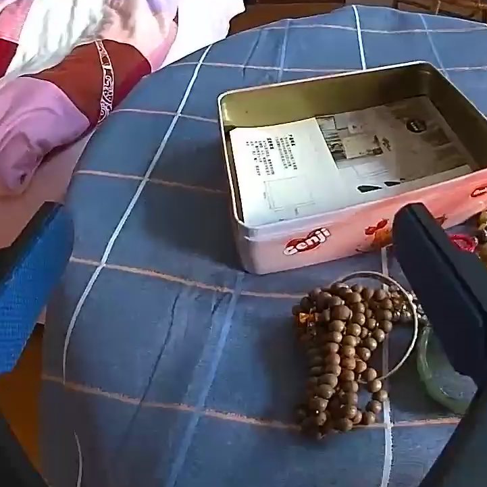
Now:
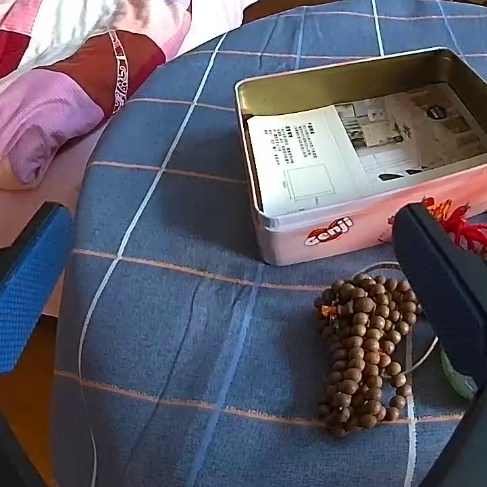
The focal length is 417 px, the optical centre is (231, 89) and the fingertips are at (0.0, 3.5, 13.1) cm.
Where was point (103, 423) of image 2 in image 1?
[90, 426]
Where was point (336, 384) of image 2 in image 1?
[313, 389]
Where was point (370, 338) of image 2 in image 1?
[346, 344]
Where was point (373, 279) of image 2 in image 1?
[350, 288]
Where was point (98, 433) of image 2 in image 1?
[83, 436]
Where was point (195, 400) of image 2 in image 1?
[176, 402]
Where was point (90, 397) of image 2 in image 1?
[76, 400]
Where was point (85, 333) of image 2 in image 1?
[69, 338]
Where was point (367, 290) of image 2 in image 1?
[343, 298]
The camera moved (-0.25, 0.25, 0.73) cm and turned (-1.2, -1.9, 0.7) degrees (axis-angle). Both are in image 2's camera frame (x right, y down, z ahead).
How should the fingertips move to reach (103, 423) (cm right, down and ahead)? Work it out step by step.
Same point in image 1: (90, 426)
Lens distortion: too large to triangulate
Estimated depth ≈ 14.8 cm
Right of the camera ≈ -6.3 cm
Down from the camera ≈ 16.4 cm
From the fingertips = (right, down, depth) − fingertips = (-6.3, 16.4, 14.8) − (0.0, 3.5, 13.1) = (-6.3, 12.9, 1.7) cm
Would closing now pinch that exact spot? no
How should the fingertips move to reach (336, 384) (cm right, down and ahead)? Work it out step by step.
Same point in image 1: (313, 389)
Lens distortion: too large to triangulate
Estimated depth ≈ 15.5 cm
Right of the camera ≈ 4.9 cm
Down from the camera ≈ 13.8 cm
From the fingertips = (right, down, depth) − fingertips = (4.9, 13.8, 15.5) − (0.0, 3.5, 13.1) = (4.9, 10.3, 2.4) cm
Would closing now pinch that exact spot? no
